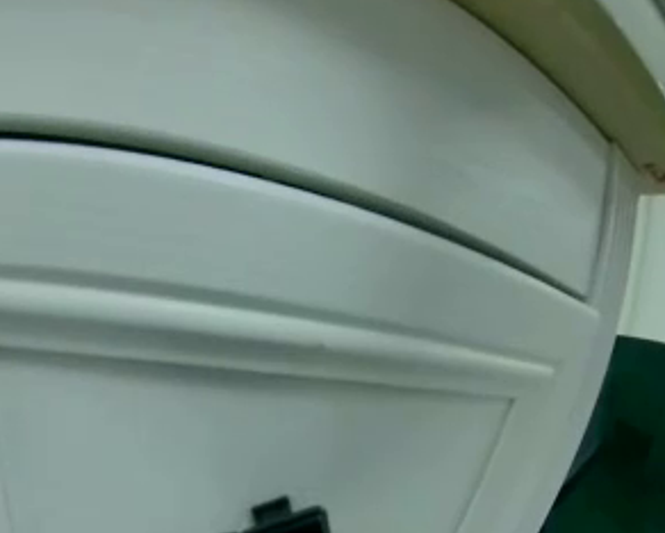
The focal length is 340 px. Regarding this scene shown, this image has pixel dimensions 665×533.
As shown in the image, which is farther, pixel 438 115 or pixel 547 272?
pixel 547 272

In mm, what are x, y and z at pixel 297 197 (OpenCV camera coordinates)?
(-12, -24, 119)

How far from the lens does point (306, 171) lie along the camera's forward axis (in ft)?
0.353

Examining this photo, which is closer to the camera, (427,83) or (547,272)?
(427,83)

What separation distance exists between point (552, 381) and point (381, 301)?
0.392 ft

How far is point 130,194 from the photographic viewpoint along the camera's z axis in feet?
0.325

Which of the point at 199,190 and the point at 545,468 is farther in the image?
the point at 545,468

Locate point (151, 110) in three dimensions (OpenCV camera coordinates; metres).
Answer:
(-0.046, -0.044, 0.086)

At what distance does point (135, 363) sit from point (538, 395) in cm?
19.2

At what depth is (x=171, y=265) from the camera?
0.101m

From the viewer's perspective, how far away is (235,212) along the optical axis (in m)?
0.111

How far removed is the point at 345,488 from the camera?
12.1 centimetres

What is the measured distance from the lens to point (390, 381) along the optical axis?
130 millimetres

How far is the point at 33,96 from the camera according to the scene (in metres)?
0.072

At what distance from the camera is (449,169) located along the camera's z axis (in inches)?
5.04

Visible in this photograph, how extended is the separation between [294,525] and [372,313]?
0.266ft

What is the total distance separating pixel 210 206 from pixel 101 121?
40 mm

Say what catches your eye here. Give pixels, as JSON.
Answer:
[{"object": "small black knob", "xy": [285, 531]}]
